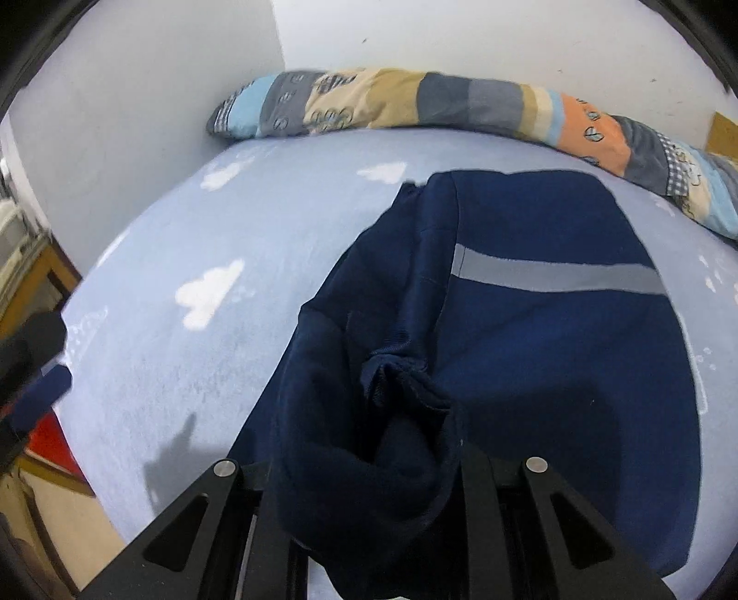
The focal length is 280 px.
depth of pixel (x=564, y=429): 11.8 centimeters
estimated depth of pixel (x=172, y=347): 22.0 centimeters
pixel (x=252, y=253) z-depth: 29.0 centimeters
